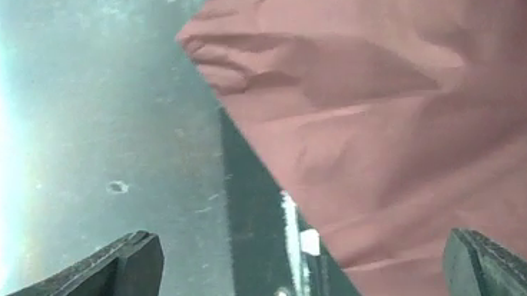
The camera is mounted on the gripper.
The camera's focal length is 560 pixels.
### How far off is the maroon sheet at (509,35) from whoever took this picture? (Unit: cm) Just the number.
24.8

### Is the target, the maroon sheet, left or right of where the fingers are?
right

